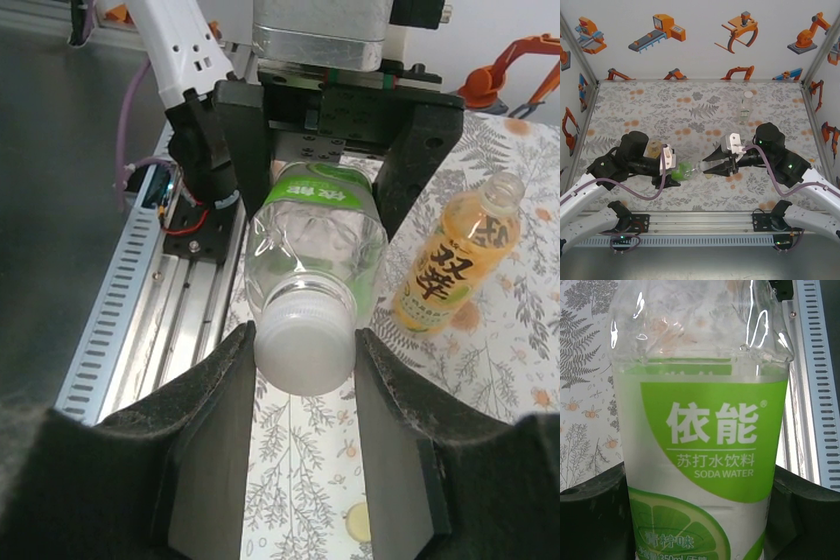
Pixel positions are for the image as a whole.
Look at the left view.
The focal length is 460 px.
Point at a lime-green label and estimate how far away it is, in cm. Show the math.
Pixel: (317, 191)
Endpoints: (271, 189), (353, 193)
Size in pixels = sqrt((353 - 271)^2 + (193 - 189)^2) = 82 px
Real size ≈ 3.5 cm
Distance = focal length * real size / size in pixels = 460 * 3.5 / 82 = 19.6 cm
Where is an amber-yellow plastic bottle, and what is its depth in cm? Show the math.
Pixel: (458, 263)
Endpoints: (433, 230), (486, 276)
Size in pixels = sqrt((486 - 433)^2 + (276 - 230)^2) = 70 px
Real size ≈ 5.7 cm
Distance = focal length * real size / size in pixels = 460 * 5.7 / 70 = 37.5 cm
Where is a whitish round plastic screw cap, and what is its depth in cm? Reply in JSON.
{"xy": [304, 336], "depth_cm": 13.7}
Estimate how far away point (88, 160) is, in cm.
56.4
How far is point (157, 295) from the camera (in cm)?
48.1
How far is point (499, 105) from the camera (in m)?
0.773
